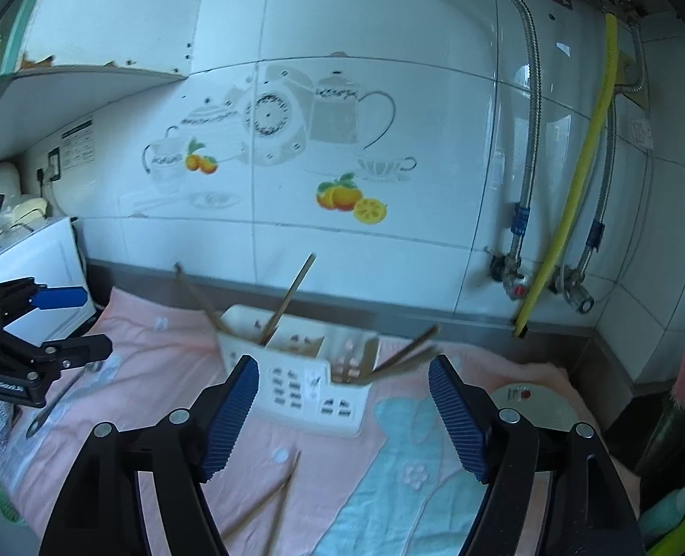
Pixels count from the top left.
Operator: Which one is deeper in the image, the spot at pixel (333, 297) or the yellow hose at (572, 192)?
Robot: The spot at pixel (333, 297) is deeper.
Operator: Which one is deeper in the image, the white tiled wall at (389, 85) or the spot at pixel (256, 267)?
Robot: The spot at pixel (256, 267) is deeper.
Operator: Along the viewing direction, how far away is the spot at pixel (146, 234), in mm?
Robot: Looks like 465 millimeters.
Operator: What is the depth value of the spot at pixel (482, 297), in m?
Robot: 0.420 meters.
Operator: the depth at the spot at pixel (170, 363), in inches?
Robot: The spot at pixel (170, 363) sits about 16.7 inches away.
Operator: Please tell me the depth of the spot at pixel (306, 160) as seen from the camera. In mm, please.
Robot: I'd estimate 371 millimeters.
